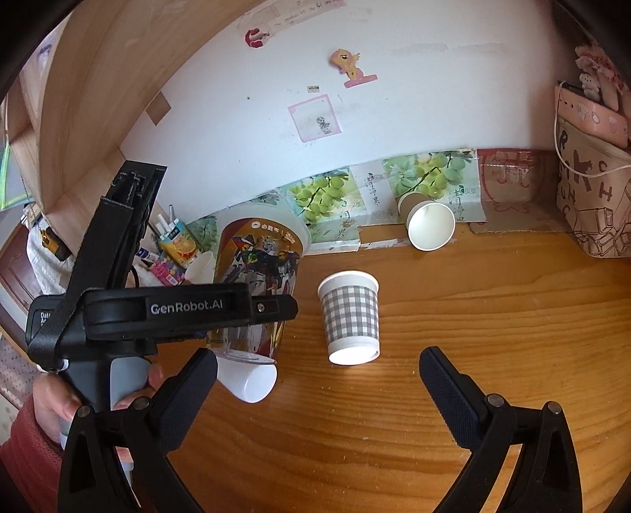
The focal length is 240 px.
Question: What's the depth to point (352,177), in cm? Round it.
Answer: 40 centimetres.

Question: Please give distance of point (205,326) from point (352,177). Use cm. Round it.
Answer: It comes to 37 centimetres.

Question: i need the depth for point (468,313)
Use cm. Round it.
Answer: Roughly 24 centimetres.

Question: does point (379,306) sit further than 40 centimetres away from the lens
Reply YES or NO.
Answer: NO

